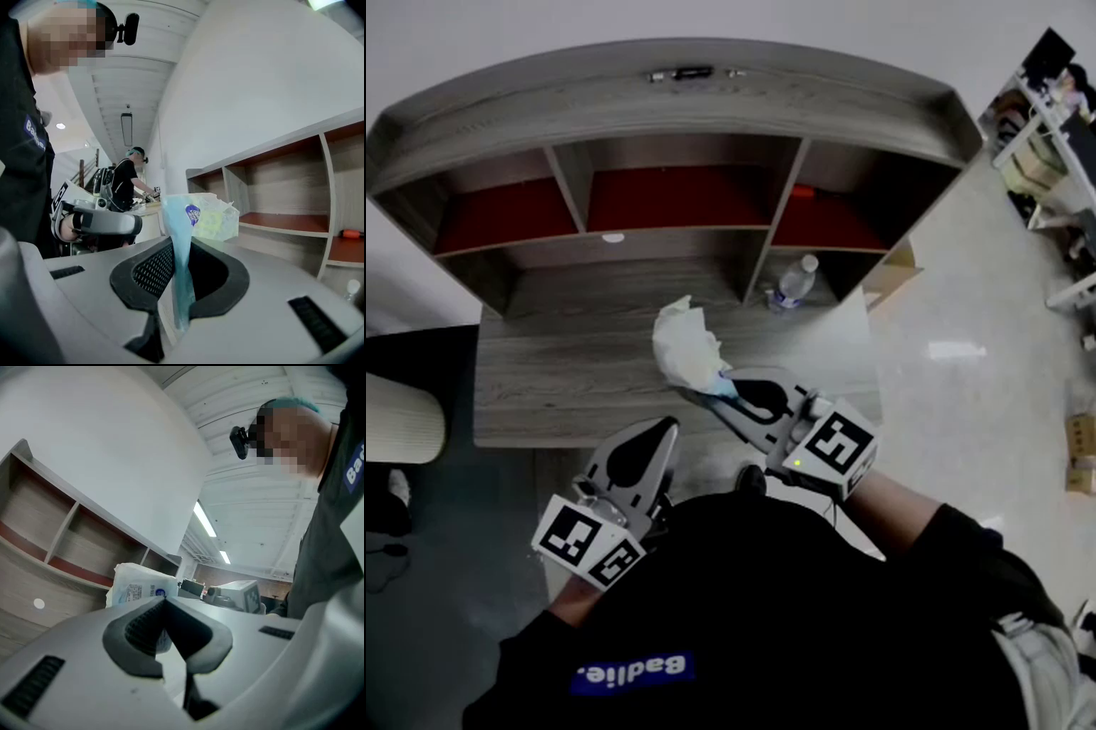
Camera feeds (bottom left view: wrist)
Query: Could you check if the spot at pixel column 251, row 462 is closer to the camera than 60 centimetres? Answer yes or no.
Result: no
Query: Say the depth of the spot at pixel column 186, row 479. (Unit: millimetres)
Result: 828 millimetres
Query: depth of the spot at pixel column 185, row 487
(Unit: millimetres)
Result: 828 millimetres
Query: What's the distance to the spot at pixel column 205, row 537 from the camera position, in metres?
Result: 3.865 metres
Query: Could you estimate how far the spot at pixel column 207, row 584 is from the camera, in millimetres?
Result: 5382 millimetres
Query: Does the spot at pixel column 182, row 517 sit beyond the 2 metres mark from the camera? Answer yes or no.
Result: no
